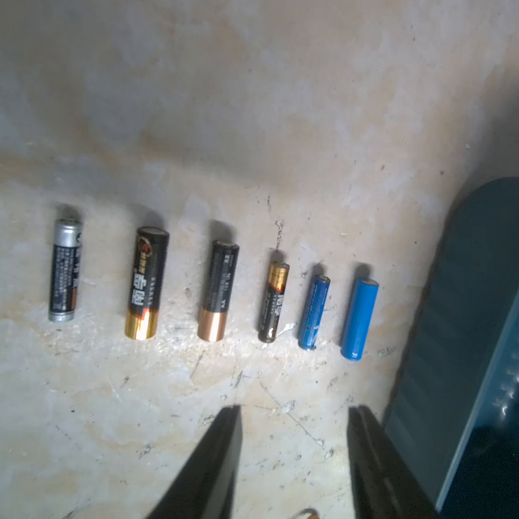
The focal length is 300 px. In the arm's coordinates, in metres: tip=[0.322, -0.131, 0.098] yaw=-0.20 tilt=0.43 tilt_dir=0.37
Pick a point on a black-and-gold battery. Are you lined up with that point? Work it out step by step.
Black-and-gold battery: at (152, 239)
Where the gripper would land: (250, 308)
Offset right in the image: about -0.044 m
Offset up in the image: about 0.043 m
Image right, in the arm's axes = (cos(yaw), sin(yaw)) = (cos(-0.20), sin(-0.20)) = (0.980, -0.199)
Image up, in the arm's axes = (-sin(yaw), cos(yaw)) = (0.199, 0.980)
Move = offset right * image right + offset up * image up = -0.044 * (0.980, -0.199) + 0.043 * (0.199, 0.980) = (-0.035, 0.051) m
Target = tip + move = (0.322, -0.131) + (-0.035, 0.051) = (0.287, -0.080) m
Length of the move = sqrt((-0.035)^2 + 0.051^2) = 0.062 m
Lined up (within 0.02 m)? 0.062 >= 0.02, so no
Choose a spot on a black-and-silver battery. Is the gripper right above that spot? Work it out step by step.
Black-and-silver battery: at (67, 228)
Where the gripper would land: (250, 308)
Offset right in the image: about -0.076 m
Offset up in the image: about 0.049 m
Image right, in the arm's axes = (cos(yaw), sin(yaw)) = (cos(-0.20), sin(-0.20)) = (0.980, -0.199)
Image up, in the arm's axes = (-sin(yaw), cos(yaw)) = (0.199, 0.980)
Move = offset right * image right + offset up * image up = -0.076 * (0.980, -0.199) + 0.049 * (0.199, 0.980) = (-0.065, 0.063) m
Target = tip + move = (0.322, -0.131) + (-0.065, 0.063) = (0.257, -0.068) m
Length of the move = sqrt((-0.065)^2 + 0.063^2) = 0.091 m
Lined up (within 0.02 m)? 0.091 >= 0.02, so no
